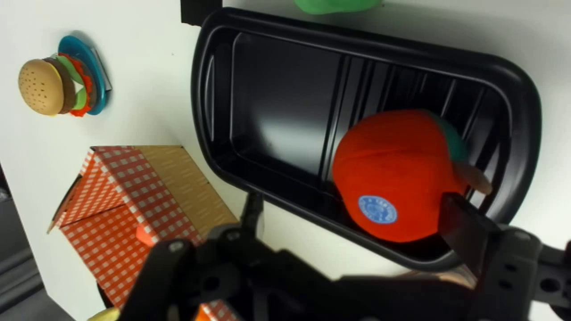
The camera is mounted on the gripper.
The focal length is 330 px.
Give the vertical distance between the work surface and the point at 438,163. 6.7 cm
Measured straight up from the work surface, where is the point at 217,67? 1.7 cm
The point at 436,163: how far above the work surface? 6.8 cm
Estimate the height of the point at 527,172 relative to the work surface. 2.9 cm
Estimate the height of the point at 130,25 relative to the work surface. 0.0 cm
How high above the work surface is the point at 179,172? 3.0 cm
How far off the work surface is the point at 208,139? 2.6 cm
